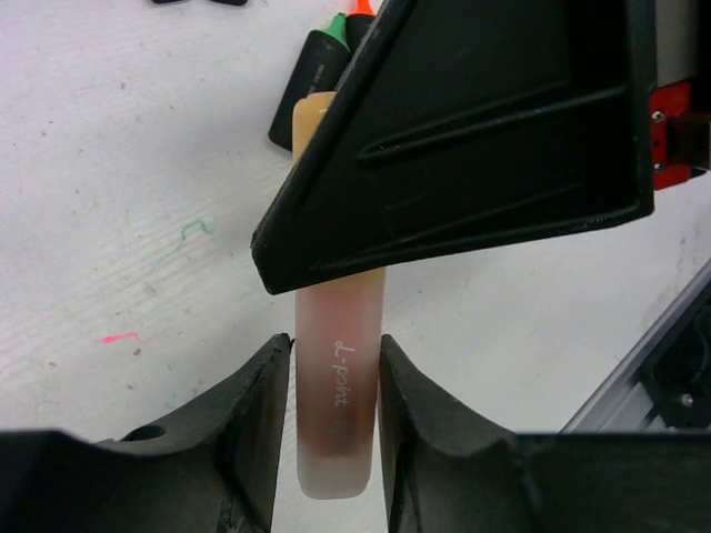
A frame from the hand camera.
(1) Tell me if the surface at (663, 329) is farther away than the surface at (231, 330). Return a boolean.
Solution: true
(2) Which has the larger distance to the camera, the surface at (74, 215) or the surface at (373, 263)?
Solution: the surface at (74, 215)
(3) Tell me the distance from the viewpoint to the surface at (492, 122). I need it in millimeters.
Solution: roughly 83 millimetres
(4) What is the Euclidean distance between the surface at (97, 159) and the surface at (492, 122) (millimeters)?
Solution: roughly 199 millimetres
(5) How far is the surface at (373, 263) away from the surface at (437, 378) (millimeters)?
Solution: roughly 183 millimetres
